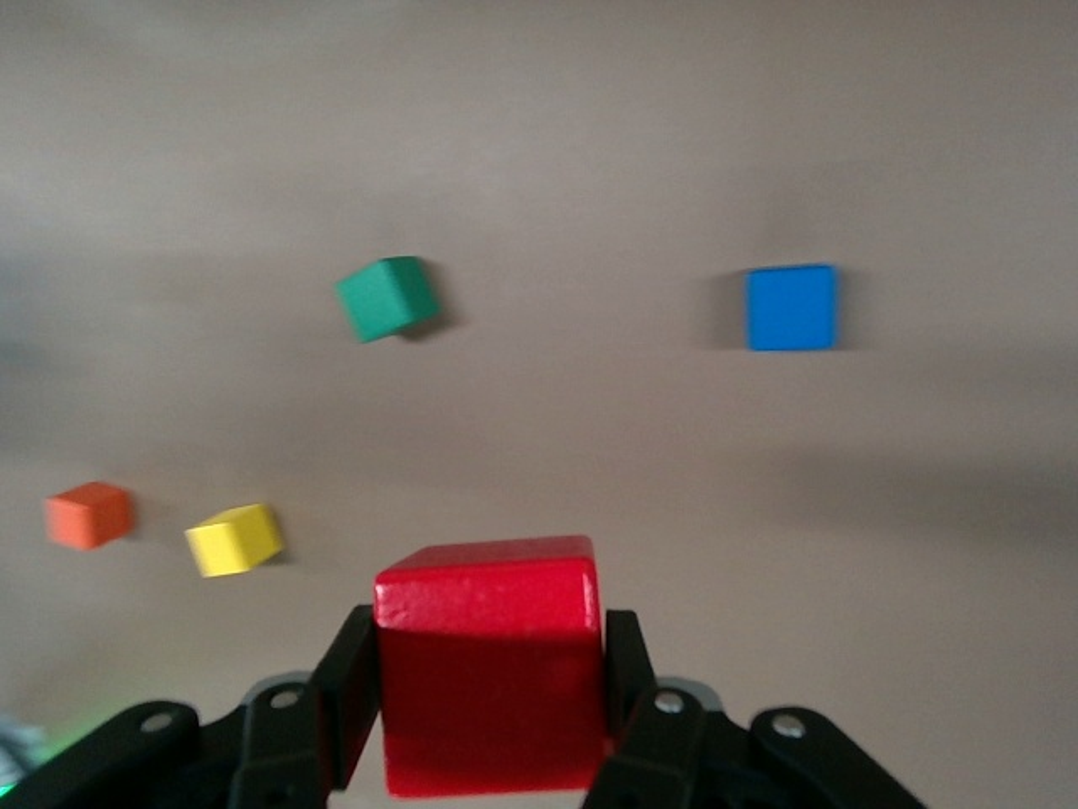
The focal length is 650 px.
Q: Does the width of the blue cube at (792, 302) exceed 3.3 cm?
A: yes
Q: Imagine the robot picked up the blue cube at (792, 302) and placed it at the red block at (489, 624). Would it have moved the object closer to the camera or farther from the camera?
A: closer
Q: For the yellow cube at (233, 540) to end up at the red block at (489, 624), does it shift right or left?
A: right
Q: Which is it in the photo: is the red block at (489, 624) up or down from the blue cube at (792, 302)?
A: down
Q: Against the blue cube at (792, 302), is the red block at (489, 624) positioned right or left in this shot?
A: left
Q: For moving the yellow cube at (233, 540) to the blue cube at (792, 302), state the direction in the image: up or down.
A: up
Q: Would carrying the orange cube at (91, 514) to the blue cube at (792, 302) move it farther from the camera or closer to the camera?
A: closer
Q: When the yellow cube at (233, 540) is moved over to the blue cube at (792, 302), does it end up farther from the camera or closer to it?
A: closer
